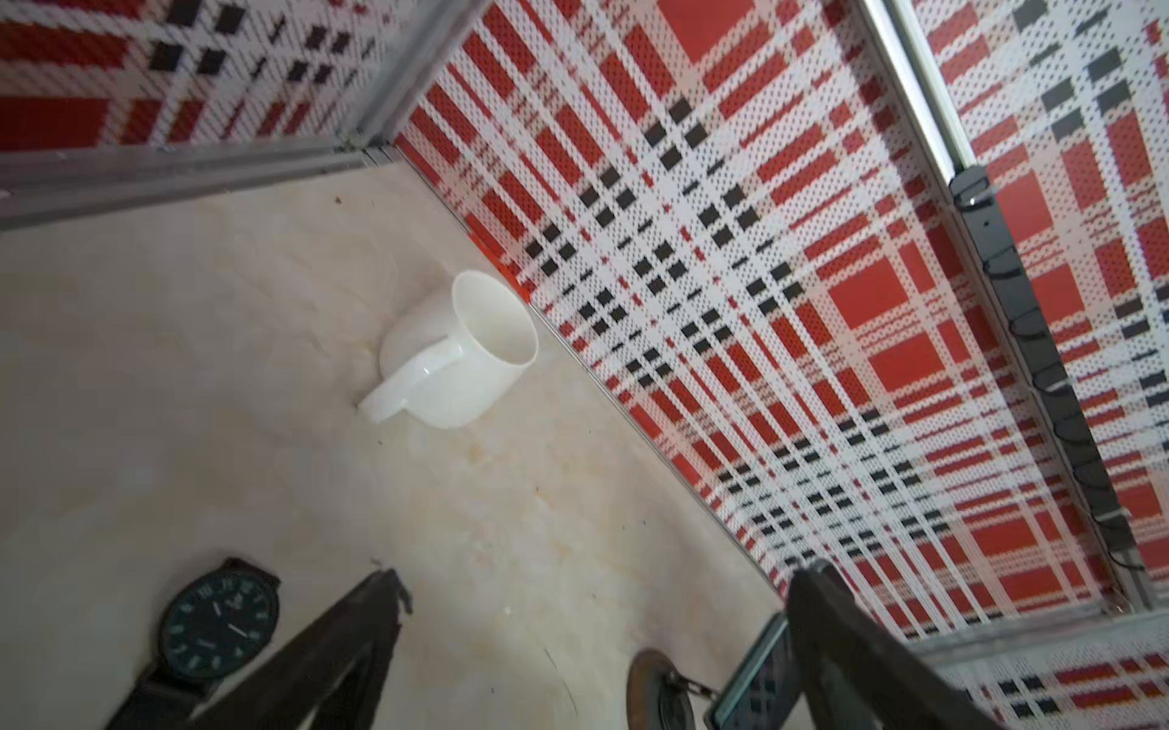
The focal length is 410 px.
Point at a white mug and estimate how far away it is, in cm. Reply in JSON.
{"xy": [460, 348], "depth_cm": 26.6}
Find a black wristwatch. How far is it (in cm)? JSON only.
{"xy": [217, 625], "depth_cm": 17.1}
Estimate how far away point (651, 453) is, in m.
0.595
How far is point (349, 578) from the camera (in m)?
0.226
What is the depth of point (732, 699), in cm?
29.8
